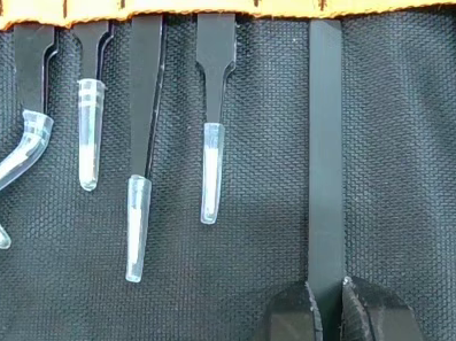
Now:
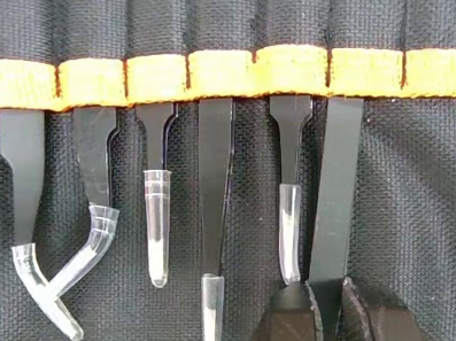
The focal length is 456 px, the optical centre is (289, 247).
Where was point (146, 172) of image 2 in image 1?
[80, 82]
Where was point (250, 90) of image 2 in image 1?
[180, 7]
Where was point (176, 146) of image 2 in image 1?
[111, 66]
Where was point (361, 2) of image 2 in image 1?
out of view
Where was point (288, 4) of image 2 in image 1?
out of view
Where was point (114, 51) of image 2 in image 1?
out of view
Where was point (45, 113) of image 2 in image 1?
out of view
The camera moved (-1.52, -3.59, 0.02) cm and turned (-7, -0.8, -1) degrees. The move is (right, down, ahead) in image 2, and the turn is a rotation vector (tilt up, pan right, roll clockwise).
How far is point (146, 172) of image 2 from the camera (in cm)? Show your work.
Same point in image 1: (80, 82)
Lens distortion: small
Corrected for the turn = (80, 82) rotated by (7, 0.8, 1) degrees = (80, 13)
Parallax in y = 13 - 172 = -159 px
Pixels from centre = 13 - 247 = -234 px
Depth = (focal length * move down - pixels from centre * move ahead) / parallax = (456 * (-3.59) - (-234) * 0.02) / (-159) = (-1637.04 - (-4.68)) / (-159) = -1632.36 / (-159) = 10.3 cm
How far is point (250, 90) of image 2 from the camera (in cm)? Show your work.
Same point in image 1: (180, 7)
Lens distortion: small
Corrected for the turn = (180, 7) rotated by (7, 0.8, 1) degrees = (184, -70)
Parallax in y = -70 - 90 = -160 px
Pixels from centre = -70 - 247 = -317 px
Depth = (focal length * move down - pixels from centre * move ahead) / parallax = (456 * (-3.59) - (-317) * 0.02) / (-160) = (-1637.04 - (-6.34)) / (-160) = -1630.7 / (-160) = 10.2 cm
